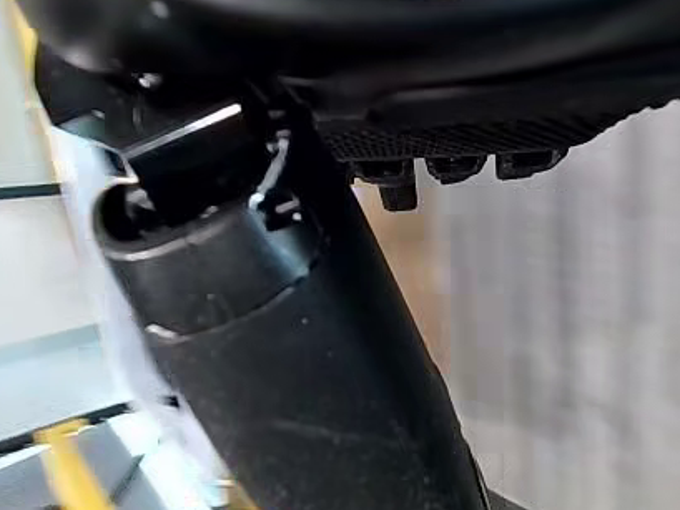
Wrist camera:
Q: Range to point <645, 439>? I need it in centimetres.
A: 68.5 centimetres
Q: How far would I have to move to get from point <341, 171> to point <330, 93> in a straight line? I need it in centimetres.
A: 1.7 centimetres
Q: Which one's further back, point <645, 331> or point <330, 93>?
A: point <645, 331>
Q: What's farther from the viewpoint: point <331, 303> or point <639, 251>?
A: point <639, 251>
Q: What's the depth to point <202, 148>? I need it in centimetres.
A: 6.7 centimetres
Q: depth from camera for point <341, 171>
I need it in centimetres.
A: 8.0 centimetres
